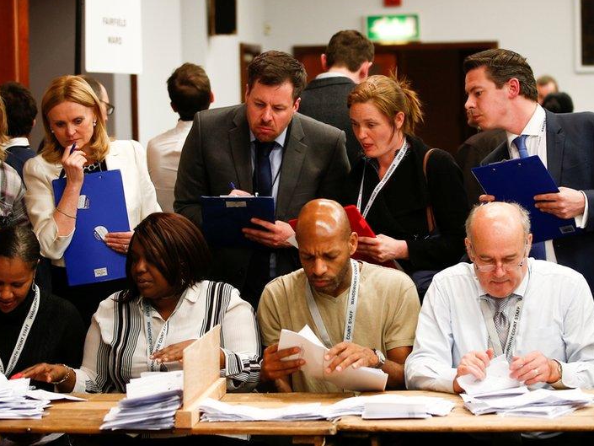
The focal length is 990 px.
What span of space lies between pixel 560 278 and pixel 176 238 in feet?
4.39

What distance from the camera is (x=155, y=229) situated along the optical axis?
11.5ft

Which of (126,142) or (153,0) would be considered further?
(153,0)

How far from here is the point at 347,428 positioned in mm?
2809

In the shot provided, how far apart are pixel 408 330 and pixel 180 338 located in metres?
0.80

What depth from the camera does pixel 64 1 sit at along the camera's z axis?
730 centimetres

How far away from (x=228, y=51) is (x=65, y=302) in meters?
6.60

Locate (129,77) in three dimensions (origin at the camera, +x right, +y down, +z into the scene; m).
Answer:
(-1.26, -1.09, 7.38)

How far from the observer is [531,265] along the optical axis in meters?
3.40

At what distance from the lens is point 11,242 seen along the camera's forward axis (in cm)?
358

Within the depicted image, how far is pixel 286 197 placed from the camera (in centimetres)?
405

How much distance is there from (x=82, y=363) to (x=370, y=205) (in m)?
1.27

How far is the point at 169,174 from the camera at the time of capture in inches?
197

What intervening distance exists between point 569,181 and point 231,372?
1.51 metres

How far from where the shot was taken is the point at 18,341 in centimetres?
358

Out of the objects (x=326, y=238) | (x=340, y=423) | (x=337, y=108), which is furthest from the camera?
(x=337, y=108)

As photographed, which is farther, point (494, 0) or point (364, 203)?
point (494, 0)

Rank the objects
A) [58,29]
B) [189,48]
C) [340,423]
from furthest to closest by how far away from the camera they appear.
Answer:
[189,48]
[58,29]
[340,423]

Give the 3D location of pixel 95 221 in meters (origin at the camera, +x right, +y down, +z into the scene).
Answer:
(-0.82, -0.01, 4.02)

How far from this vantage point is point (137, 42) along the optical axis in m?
5.85

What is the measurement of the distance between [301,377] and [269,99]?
1.15 m

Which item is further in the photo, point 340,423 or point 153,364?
point 153,364

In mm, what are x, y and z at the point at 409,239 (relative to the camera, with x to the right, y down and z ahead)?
(442, 63, 3875)
